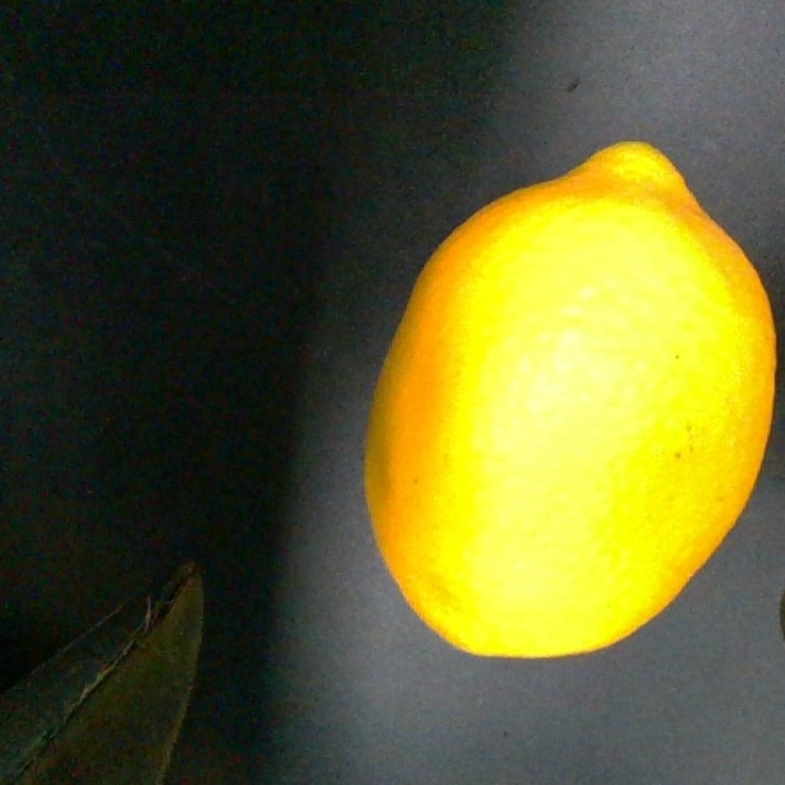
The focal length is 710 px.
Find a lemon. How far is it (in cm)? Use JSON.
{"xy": [575, 407], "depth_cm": 9.2}
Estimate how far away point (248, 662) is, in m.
0.195
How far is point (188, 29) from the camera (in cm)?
15.3
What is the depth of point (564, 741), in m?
0.176
